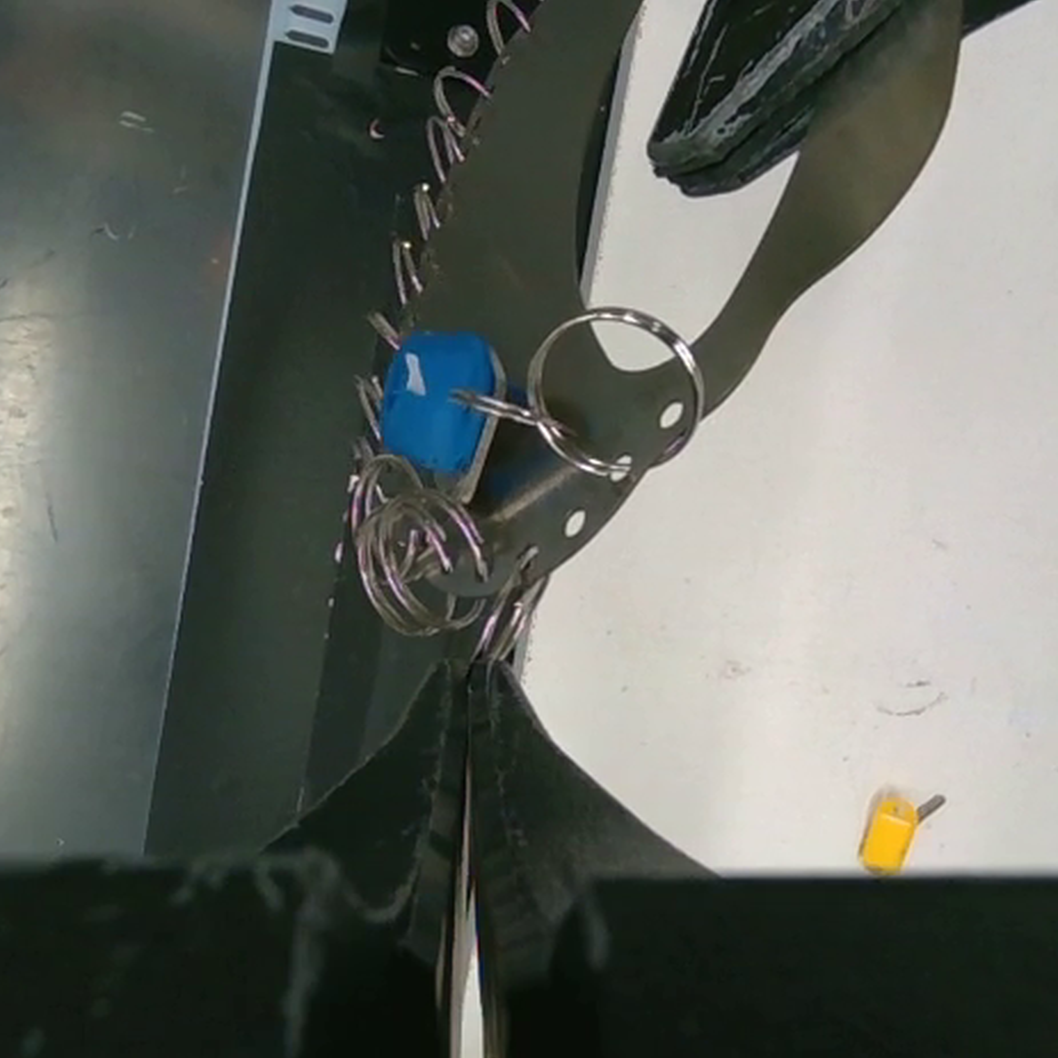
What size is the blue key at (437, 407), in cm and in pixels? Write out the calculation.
Actual size ≈ 2.3 cm
Edges: (418, 466), (462, 334)
Size in pixels = sqrt((462 - 418)^2 + (466 - 334)^2) = 139 px
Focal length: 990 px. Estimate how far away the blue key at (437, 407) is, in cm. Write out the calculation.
Distance from the camera = focal length * actual size / size in pixels = 990 * 2.3 / 139 = 16.4 cm
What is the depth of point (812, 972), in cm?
3.1
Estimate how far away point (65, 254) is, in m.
0.419
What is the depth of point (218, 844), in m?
0.469
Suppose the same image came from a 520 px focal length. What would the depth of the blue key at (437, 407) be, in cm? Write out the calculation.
Distance from the camera = focal length * actual size / size in pixels = 520 * 2.3 / 139 = 8.6 cm
